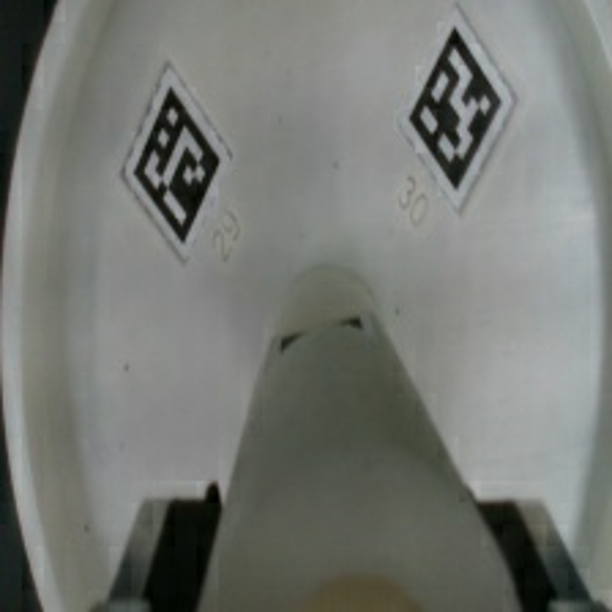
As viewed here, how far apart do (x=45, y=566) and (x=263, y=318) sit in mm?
85

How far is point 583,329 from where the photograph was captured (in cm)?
13.8

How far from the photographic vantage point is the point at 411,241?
5.50 inches

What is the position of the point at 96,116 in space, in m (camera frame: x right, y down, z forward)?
(-0.070, -0.034, 0.143)

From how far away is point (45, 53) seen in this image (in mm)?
129

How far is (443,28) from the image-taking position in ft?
0.44

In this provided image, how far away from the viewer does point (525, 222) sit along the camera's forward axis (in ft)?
0.45

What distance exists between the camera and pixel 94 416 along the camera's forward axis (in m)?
0.15

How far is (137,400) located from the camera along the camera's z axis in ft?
0.50

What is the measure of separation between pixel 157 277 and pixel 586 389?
0.14 m

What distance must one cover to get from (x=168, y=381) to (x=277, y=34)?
76 mm

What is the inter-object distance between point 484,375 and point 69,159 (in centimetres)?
14.1

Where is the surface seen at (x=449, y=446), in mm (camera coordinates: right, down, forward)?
(47, 28, 145)

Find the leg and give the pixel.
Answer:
(342, 411)

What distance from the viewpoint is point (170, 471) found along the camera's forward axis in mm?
154
